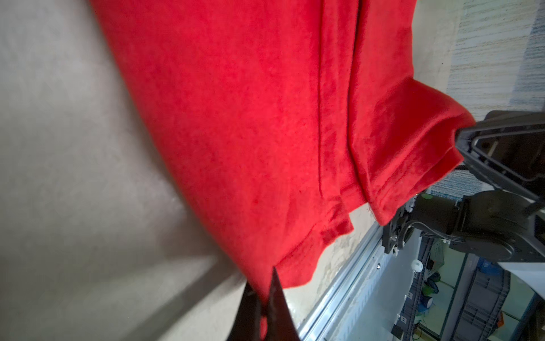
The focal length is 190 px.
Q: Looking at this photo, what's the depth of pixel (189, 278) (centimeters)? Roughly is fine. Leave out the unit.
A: 8
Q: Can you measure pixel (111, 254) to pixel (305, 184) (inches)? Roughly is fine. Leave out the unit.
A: 4
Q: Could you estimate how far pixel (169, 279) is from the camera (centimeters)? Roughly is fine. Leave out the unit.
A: 8
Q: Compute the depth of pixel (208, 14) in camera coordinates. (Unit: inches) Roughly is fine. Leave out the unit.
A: 2
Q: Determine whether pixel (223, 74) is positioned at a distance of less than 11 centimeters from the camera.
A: yes
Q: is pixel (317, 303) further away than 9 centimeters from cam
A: yes
